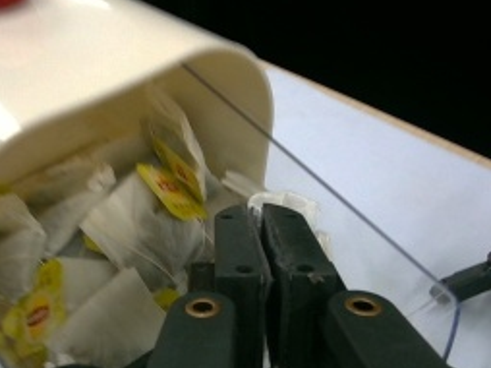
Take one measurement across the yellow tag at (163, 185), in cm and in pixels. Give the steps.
Real size: about 3.2 cm
Opposite edges: (144, 164), (195, 218)
Size in the image = sqrt((195 - 144)^2 + (218 - 164)^2) = 74 px
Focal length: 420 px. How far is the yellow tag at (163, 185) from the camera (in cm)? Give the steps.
Depth = focal length * real size / size in the image = 420 * 3.2 / 74 = 18.2 cm
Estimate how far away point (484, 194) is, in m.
0.38
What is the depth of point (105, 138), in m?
0.20
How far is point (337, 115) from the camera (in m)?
0.47
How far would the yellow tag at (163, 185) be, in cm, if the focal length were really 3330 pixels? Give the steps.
Depth = focal length * real size / size in the image = 3330 * 3.2 / 74 = 144.0 cm
